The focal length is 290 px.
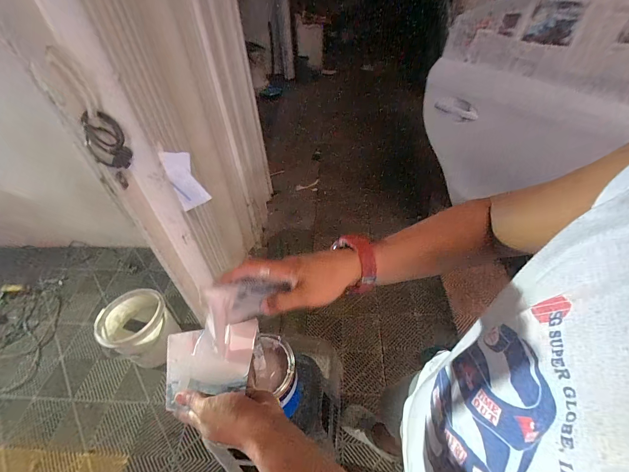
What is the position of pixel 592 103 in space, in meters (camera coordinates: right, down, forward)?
(1.181, -0.561, 1.244)

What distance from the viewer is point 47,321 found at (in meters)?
1.65

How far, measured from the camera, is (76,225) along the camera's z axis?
77.08 inches

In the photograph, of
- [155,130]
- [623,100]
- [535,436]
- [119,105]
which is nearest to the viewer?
[535,436]

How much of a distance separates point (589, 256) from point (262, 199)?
79.15 inches

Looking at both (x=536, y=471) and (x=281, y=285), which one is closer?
(x=536, y=471)

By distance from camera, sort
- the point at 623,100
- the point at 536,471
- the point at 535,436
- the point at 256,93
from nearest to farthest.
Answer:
the point at 536,471, the point at 535,436, the point at 623,100, the point at 256,93

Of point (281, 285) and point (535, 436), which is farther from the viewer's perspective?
point (281, 285)

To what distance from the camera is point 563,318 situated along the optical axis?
0.23 meters

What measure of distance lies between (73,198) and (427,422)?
219.3 cm

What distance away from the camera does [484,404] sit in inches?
11.14

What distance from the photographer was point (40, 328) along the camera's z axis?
1.63m

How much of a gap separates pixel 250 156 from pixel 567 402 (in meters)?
1.82

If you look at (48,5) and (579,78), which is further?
(579,78)

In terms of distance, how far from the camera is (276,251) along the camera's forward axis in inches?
80.62

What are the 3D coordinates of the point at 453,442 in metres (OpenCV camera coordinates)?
(0.151, 0.224, 0.317)

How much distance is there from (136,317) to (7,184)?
3.767ft

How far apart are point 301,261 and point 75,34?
2.052ft

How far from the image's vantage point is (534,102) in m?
1.35

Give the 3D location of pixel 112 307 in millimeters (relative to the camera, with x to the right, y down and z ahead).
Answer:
(-970, 343, 1403)

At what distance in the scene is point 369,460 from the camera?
116.8cm

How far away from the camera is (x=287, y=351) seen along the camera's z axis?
0.70 m

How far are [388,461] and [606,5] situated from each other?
1.85 meters
